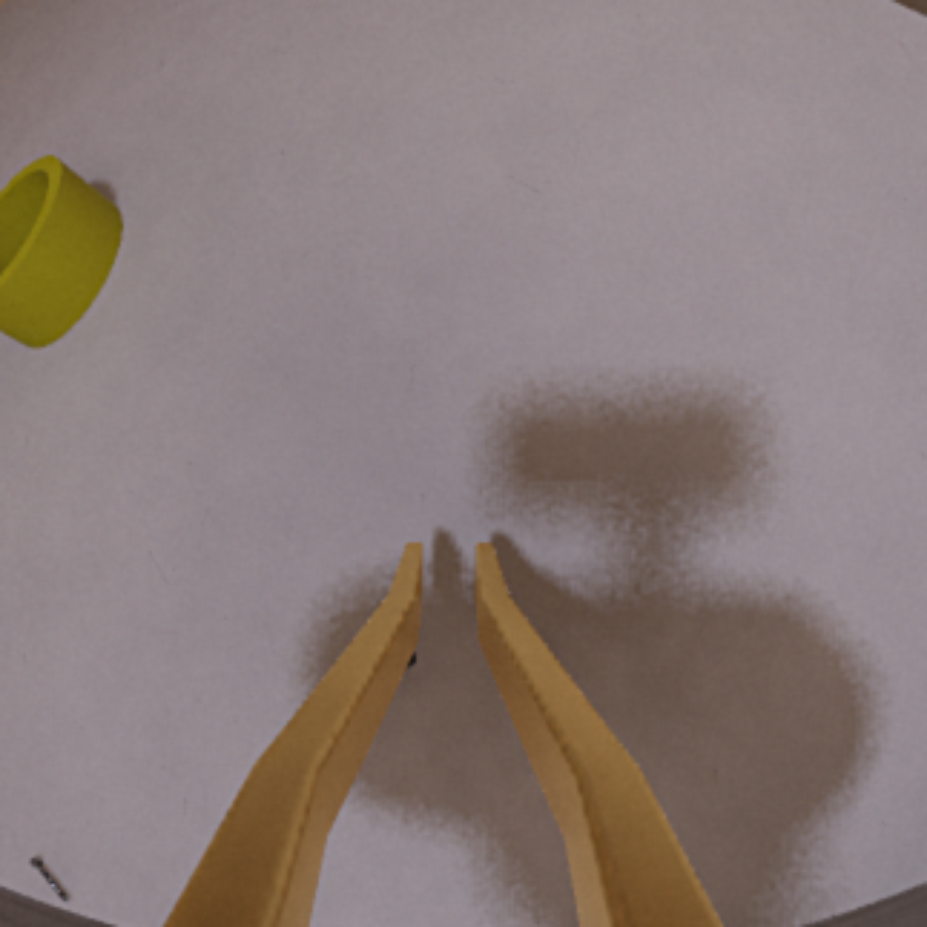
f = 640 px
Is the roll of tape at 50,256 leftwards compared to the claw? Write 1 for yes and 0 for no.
1
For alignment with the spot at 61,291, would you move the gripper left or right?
left
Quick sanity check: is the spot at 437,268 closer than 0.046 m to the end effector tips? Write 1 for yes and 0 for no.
0
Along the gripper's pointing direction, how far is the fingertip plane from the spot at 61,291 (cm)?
roughly 13.3 cm
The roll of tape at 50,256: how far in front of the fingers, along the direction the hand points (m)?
roughly 0.123 m
